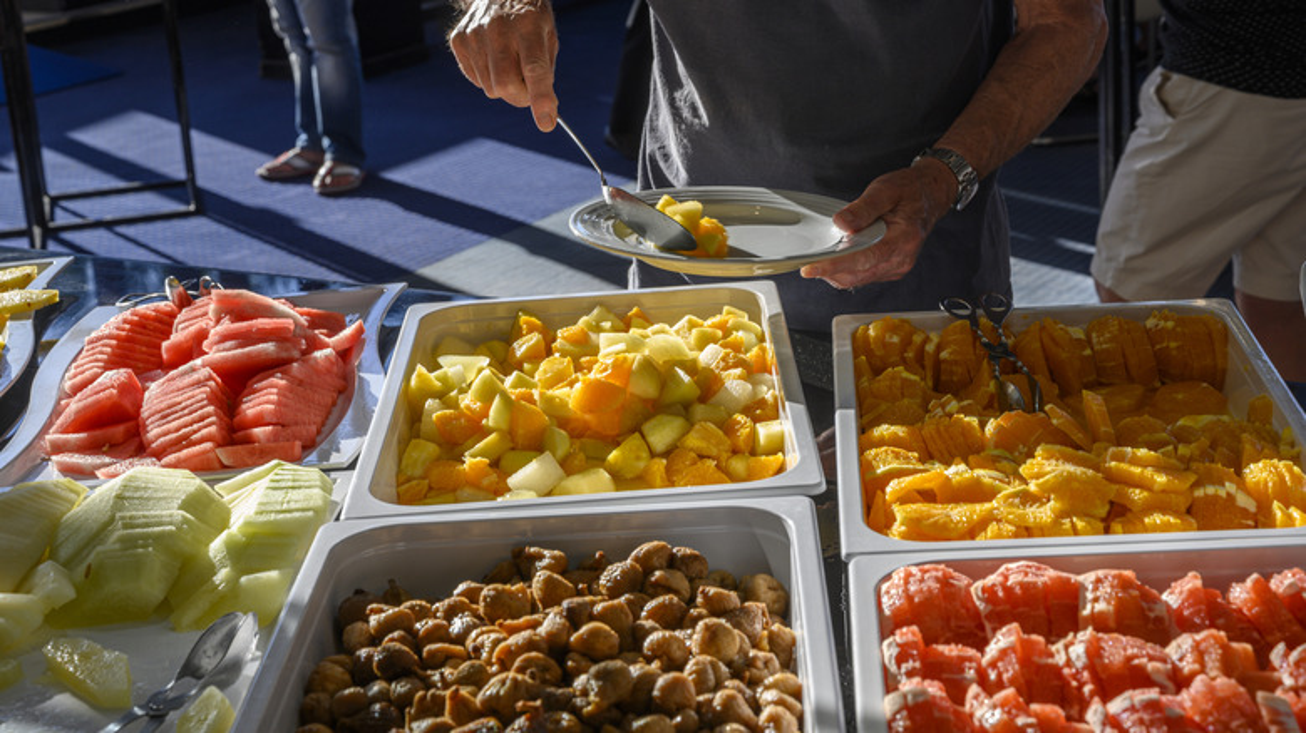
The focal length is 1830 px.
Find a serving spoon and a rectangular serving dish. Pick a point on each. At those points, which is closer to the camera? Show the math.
Serving spoon: at (638, 210), depth ≈ 145.1 cm
Rectangular serving dish: at (561, 315), depth ≈ 162.2 cm
Comparison: 145.1 < 162.2
Closer to the camera: serving spoon
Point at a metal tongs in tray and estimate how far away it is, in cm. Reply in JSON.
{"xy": [998, 348], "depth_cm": 143.9}
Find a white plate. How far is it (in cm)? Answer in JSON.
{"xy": [747, 230], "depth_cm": 149.0}
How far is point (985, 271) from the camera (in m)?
1.72
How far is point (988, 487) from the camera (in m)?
1.27
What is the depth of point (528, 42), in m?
1.48
